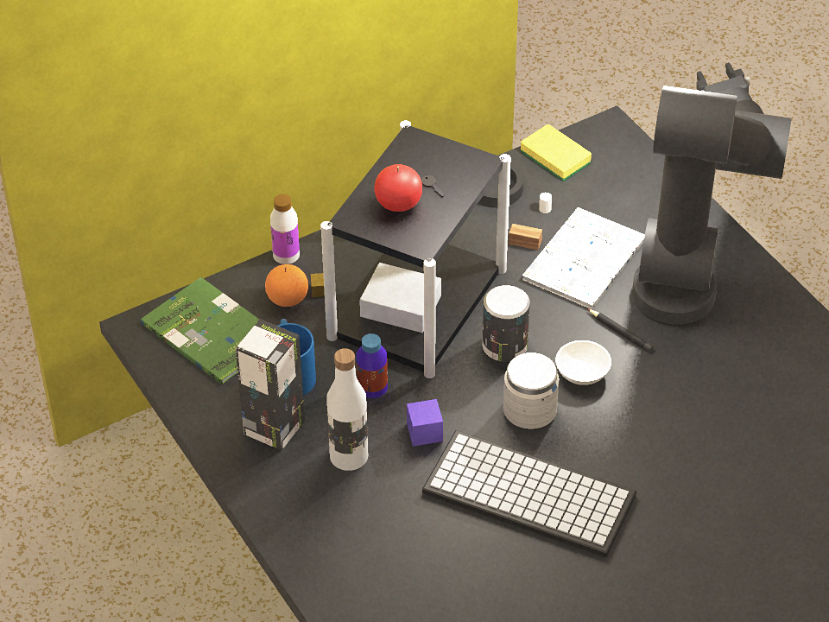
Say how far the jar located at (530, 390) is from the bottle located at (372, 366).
approximately 0.25 metres
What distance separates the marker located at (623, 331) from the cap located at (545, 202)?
approximately 0.31 metres
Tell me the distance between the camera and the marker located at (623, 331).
approximately 3.39 metres
